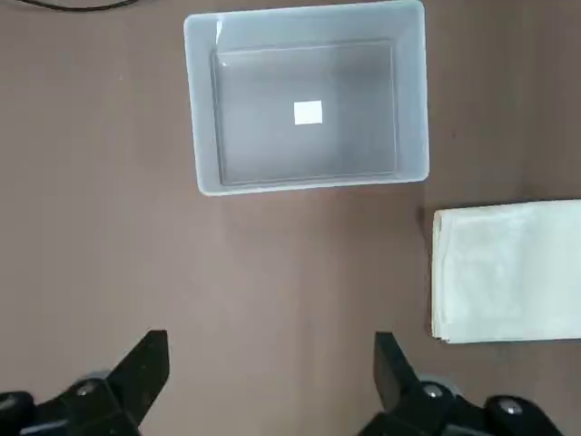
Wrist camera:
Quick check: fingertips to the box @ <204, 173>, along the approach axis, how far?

I'd say 0.372 meters.

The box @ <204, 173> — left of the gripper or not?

yes

